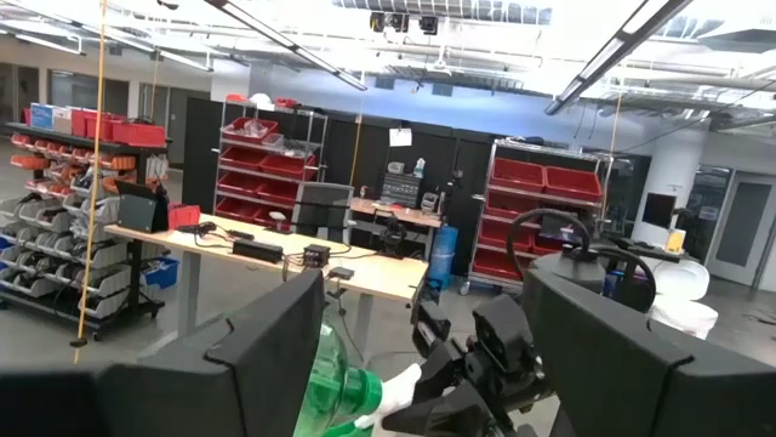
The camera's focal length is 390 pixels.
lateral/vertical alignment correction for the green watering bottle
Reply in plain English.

The end effector points straight at the green watering bottle after shifting 42 millimeters left and 139 millimeters down.

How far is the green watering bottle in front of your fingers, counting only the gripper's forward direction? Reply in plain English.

Ignoring sideways offset, the green watering bottle is ahead of the fingertips along the gripper's pointing direction by 106 millimeters.

